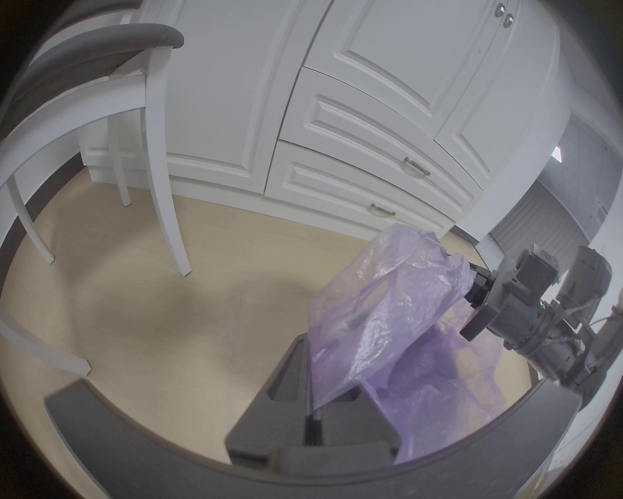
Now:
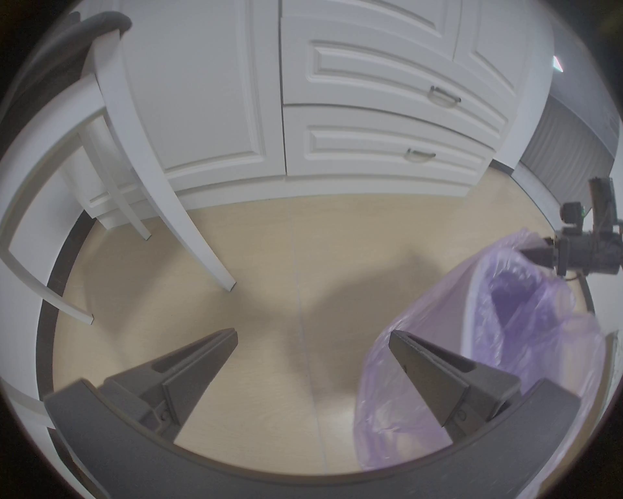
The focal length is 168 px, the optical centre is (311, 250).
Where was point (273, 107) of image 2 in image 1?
[269, 138]
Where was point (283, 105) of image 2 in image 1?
[278, 139]
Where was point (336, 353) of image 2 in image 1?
[258, 354]
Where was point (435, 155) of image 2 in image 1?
[395, 214]
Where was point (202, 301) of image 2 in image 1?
[158, 278]
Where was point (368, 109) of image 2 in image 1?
[346, 163]
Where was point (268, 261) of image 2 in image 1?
[224, 262]
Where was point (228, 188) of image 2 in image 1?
[212, 189]
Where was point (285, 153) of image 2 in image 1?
[268, 177]
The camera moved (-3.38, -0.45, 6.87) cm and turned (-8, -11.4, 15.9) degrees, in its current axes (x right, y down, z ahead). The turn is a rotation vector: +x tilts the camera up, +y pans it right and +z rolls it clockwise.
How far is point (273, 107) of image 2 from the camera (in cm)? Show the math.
Match in image 1: (269, 138)
Lens distortion: too large to triangulate
Depth by eye: about 28.3 cm
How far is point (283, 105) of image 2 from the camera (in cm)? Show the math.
Match in image 1: (278, 139)
Lens distortion: too large to triangulate
Depth by eye: about 28.4 cm
